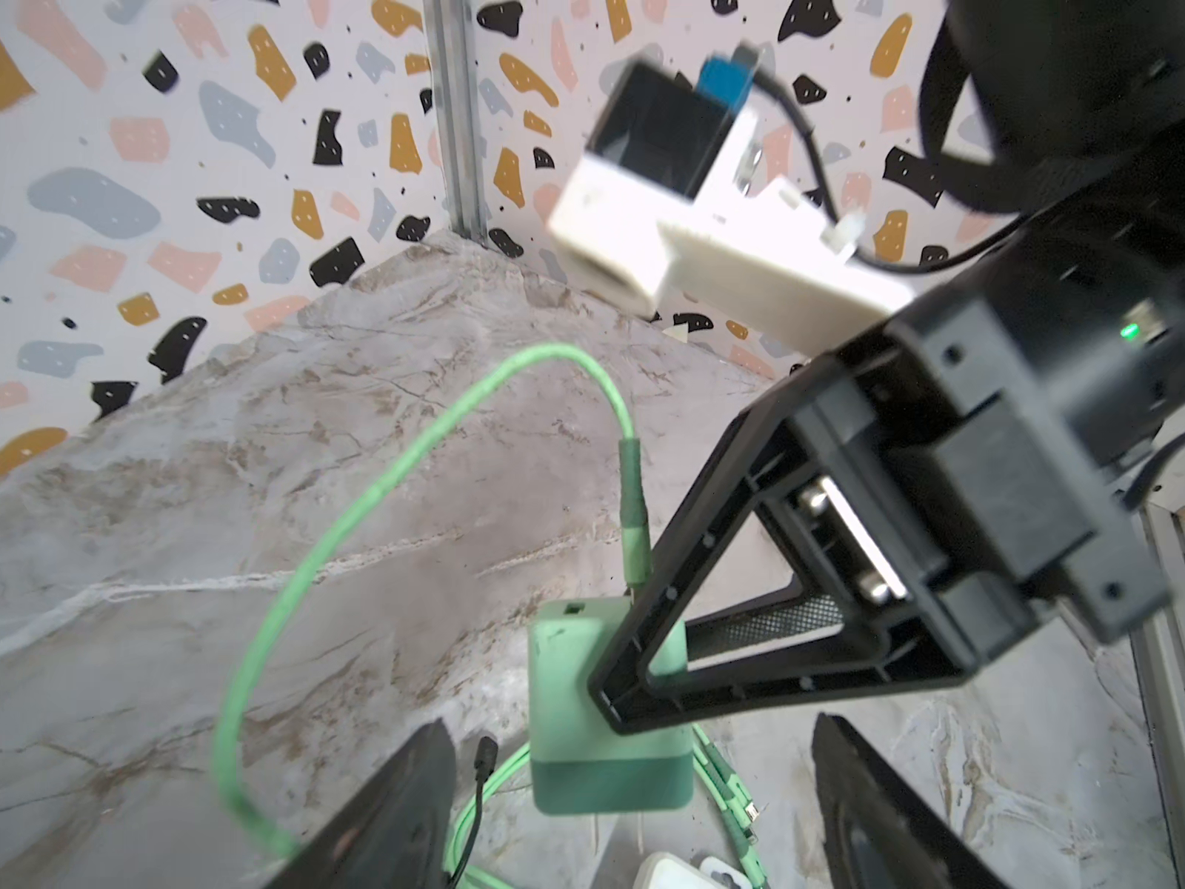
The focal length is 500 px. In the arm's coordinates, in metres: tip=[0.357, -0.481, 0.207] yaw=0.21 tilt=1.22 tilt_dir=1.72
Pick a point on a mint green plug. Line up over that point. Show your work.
Mint green plug: at (597, 715)
Spot straight below the gripper: (617, 786)
Gap right in the picture ≈ -0.007 m
Gap up in the picture ≈ 0.013 m
Picture right, in the arm's axes = (cos(yaw), sin(yaw)) = (cos(0.21), sin(0.21)) = (0.978, 0.208)
Picture up, in the arm's axes = (-sin(yaw), cos(yaw)) = (-0.208, 0.978)
Move = gap right · picture right + gap up · picture up = -0.007 · (0.978, 0.208) + 0.013 · (-0.208, 0.978) = (-0.010, 0.011) m
New position = tip + move = (0.357, -0.481) + (-0.010, 0.011) = (0.347, -0.470) m
Length of the move = √((-0.010)² + 0.011²) = 0.015 m
Lined up before moving (within 0.02 m)? 0.015 < 0.02, so yes
